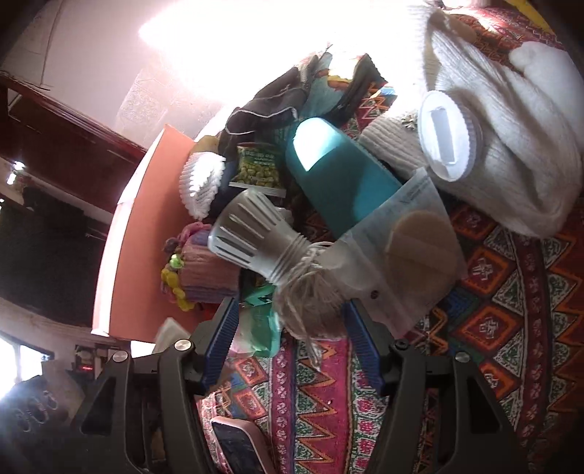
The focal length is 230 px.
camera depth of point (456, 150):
10.3 cm.
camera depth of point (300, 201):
21.3 cm.
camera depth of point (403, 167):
14.9 cm.
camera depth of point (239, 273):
18.2 cm.
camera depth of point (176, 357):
6.6 cm.
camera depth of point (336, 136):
16.8 cm.
